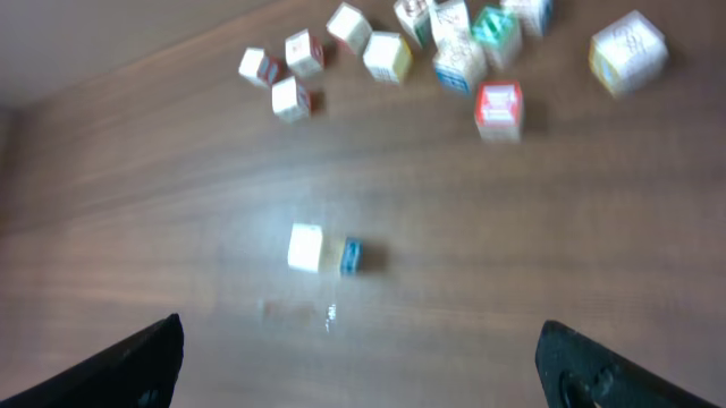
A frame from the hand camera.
> in this photo, which way does the football cube near (290, 96) have to slide to end up at the pale wooden cube near (629, 50): right or left?
right
> To put the bee cube near (261, 69) where the pale wooden cube near (629, 50) is, should it go right or left in the photo?
right
> To reach the football cube near (290, 96), which is stationary, would the pale wooden cube near (629, 50) move closer to the camera or farther from the camera?
farther
> The pale wooden cube near (629, 50) doesn't move, so does the bee cube near (261, 69) have to travel farther from the camera or closer to the camera to get to it?
closer
> Is the football cube near (290, 96) too wide for a parallel gripper with a 0.051 metres stroke? Return a boolean.
false
> Is the bee cube near (261, 69) too wide for the fingers, given they open to 0.03 metres? Return a boolean.
true
